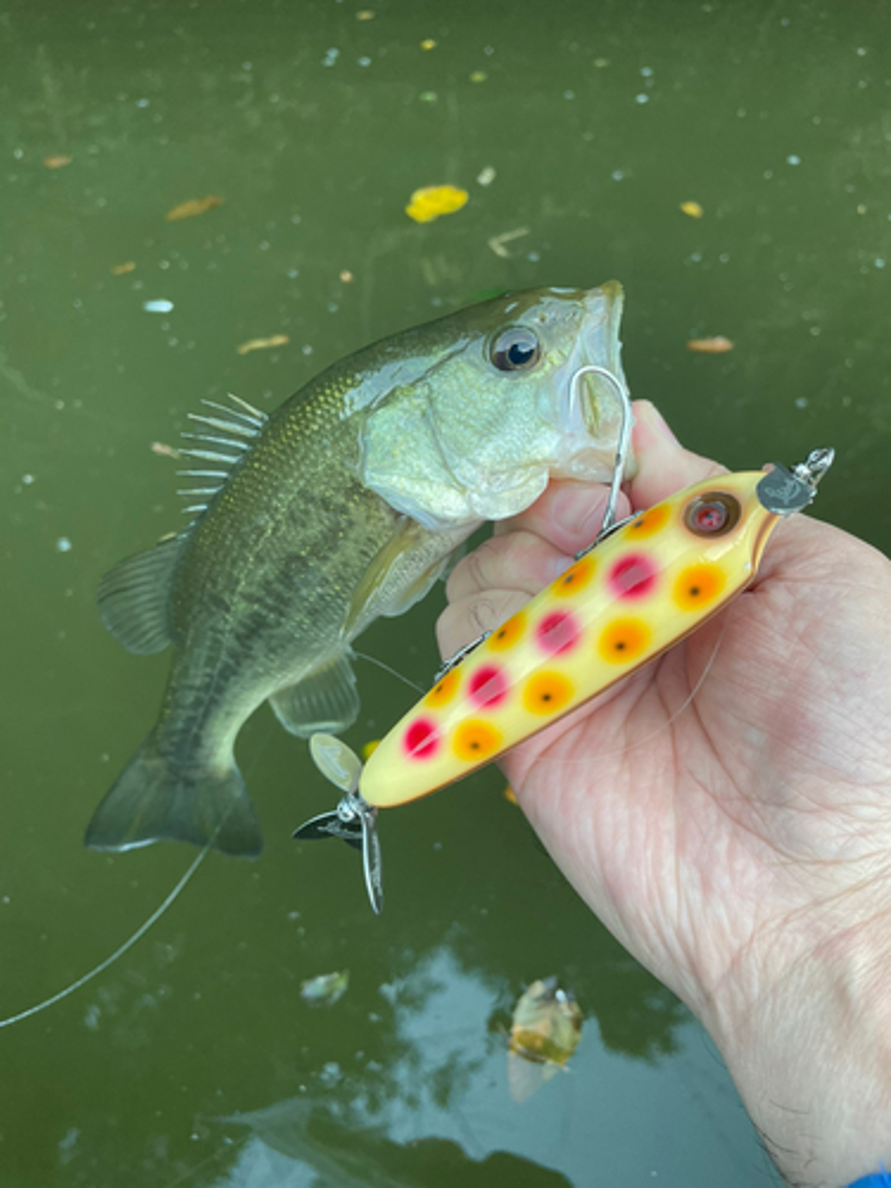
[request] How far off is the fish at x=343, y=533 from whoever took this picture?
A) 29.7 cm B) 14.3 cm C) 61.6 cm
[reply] A)
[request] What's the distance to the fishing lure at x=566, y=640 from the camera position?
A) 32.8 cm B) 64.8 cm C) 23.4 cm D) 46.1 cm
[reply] C)
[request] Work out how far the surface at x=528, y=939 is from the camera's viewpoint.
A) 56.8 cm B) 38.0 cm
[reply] B)
